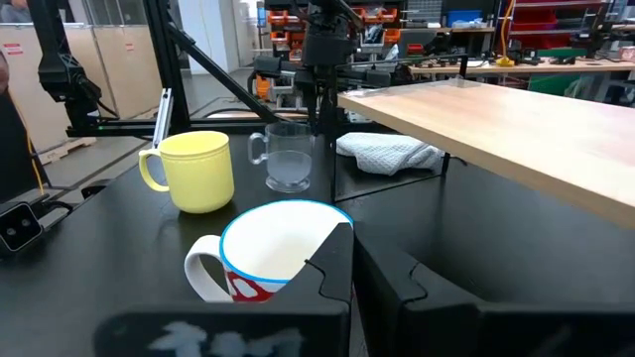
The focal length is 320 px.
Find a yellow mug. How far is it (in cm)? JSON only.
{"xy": [192, 153], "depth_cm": 38.2}
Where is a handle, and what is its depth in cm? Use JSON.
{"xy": [205, 247], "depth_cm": 21.1}
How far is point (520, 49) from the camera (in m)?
2.08
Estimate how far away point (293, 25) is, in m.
2.15
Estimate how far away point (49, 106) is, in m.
2.48
